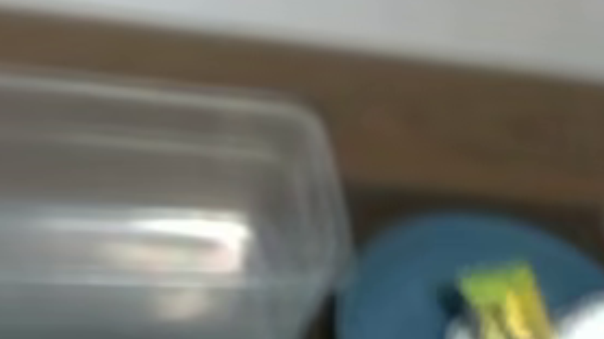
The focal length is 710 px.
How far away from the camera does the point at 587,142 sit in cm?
63.5

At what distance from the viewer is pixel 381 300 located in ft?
1.35

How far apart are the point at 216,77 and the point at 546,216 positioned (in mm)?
289

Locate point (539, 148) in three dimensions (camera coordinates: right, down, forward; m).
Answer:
(0.211, -0.018, 0.610)

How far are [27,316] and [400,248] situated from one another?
0.21 m

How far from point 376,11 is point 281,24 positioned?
0.09 metres

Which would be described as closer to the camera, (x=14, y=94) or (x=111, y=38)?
(x=14, y=94)

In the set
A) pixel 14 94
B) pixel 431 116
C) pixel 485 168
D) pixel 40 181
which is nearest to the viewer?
pixel 14 94

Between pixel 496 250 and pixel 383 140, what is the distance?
15.7 cm

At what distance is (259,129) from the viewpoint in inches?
15.83

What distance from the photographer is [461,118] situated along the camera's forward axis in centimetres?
62.0

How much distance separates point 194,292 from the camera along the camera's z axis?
30.6 cm

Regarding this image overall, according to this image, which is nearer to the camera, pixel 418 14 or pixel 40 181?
pixel 40 181

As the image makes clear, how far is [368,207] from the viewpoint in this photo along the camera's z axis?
50.0 cm

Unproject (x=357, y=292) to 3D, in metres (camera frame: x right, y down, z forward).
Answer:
(0.032, 0.069, 0.391)

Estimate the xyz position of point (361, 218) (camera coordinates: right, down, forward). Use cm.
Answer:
(4.3, 3.4, 49.1)

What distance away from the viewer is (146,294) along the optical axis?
0.989 ft

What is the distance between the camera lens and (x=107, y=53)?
58.7 cm

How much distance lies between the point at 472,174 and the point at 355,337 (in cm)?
23.0

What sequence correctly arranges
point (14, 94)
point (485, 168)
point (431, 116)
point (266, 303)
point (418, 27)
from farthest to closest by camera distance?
1. point (418, 27)
2. point (431, 116)
3. point (485, 168)
4. point (14, 94)
5. point (266, 303)

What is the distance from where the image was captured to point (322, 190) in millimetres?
358

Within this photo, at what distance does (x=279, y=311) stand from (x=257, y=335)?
2.0 centimetres

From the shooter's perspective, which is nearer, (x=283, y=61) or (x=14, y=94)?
(x=14, y=94)
